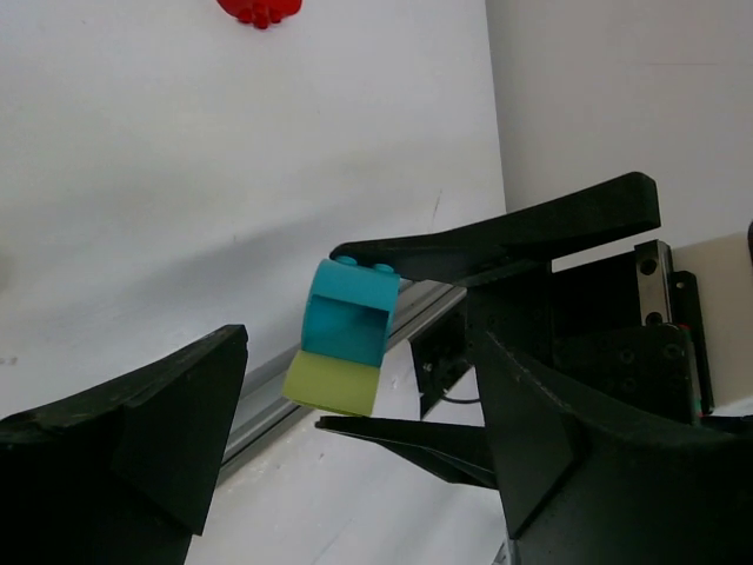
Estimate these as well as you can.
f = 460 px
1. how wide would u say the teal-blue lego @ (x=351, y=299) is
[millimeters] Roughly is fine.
32 millimetres
